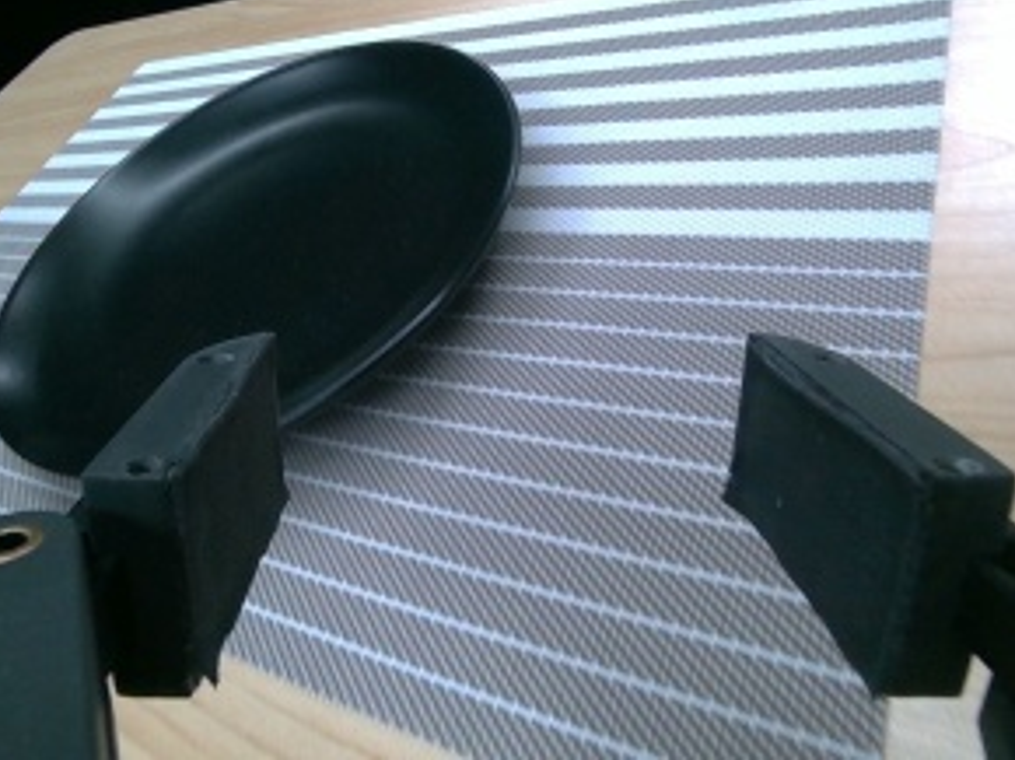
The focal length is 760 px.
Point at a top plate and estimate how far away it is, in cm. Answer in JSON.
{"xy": [295, 218], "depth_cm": 29.7}
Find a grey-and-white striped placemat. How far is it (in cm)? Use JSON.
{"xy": [523, 593], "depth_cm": 17.5}
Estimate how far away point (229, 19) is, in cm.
49.6
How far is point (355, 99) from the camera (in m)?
0.323
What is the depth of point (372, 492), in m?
0.209
